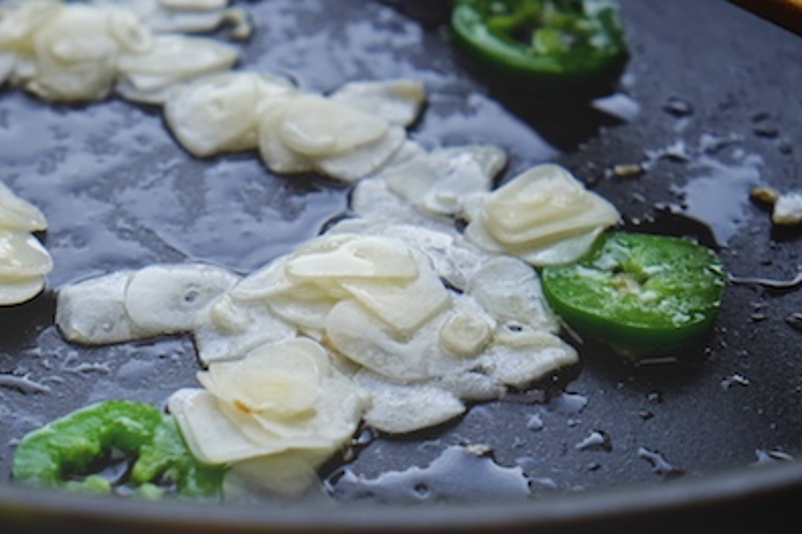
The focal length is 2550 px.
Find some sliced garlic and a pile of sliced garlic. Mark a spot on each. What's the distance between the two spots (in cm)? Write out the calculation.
Sliced garlic: pixel (270, 407), depth ≈ 29.2 cm
Pile of sliced garlic: pixel (361, 312), depth ≈ 30.8 cm
Gap across the image ≈ 1.6 cm
Depth gap = 30.8 − 29.2 = 1.6 cm
Total distance = √(gap across the image² + depth gap²) = √(1.6² + 1.6²) = 2.3 cm
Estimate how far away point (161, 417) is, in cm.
29.6
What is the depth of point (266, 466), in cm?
29.1
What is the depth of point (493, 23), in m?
0.36
